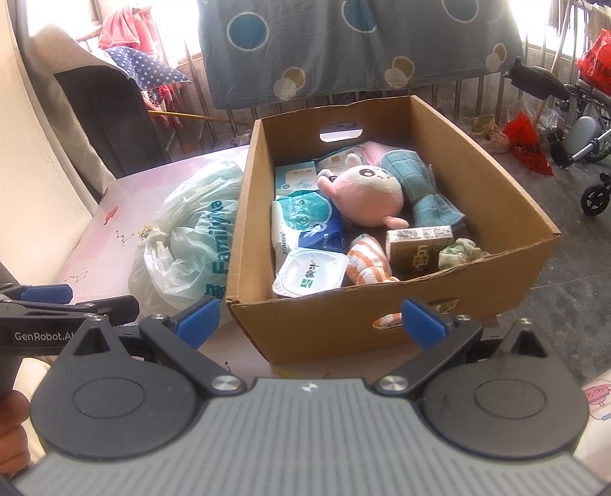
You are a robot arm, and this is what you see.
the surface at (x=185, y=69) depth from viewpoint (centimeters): 135.6
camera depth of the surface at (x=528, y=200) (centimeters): 22.2
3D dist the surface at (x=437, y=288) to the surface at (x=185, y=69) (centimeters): 174.9
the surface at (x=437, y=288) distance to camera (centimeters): 20.7
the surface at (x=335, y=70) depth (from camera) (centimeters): 129.2
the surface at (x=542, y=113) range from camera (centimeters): 111.9
